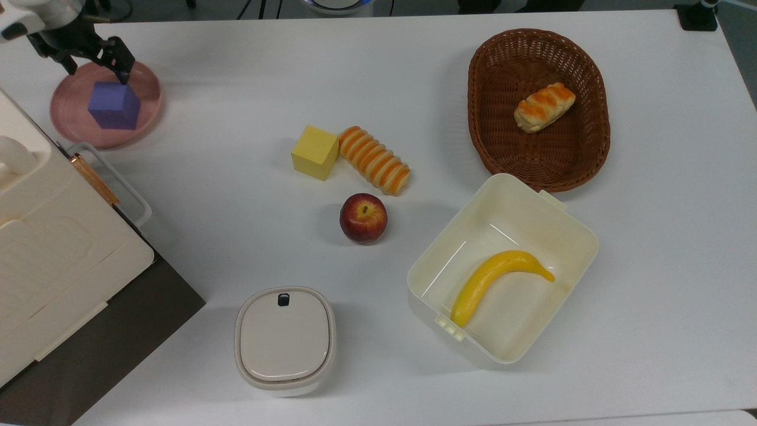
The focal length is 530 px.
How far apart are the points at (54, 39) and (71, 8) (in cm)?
6.5
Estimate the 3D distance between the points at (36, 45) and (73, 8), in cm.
15.1
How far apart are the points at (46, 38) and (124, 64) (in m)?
0.110
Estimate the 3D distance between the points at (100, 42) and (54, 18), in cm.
9.7
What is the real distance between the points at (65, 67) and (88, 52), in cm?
9.0
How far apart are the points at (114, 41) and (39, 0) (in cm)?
13.3
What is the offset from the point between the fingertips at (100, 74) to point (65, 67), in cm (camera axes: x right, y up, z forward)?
-4.3, 0.6, -2.8
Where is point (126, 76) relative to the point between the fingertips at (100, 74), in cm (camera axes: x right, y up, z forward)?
5.4, -0.8, -1.9
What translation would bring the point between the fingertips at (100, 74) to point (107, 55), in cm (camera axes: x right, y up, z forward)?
4.4, 1.4, -6.1
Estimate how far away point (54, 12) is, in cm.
71.4
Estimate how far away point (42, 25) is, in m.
0.723
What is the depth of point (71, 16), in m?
0.738
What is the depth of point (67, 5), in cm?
72.1
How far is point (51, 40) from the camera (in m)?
0.766
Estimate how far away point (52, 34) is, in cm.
75.4
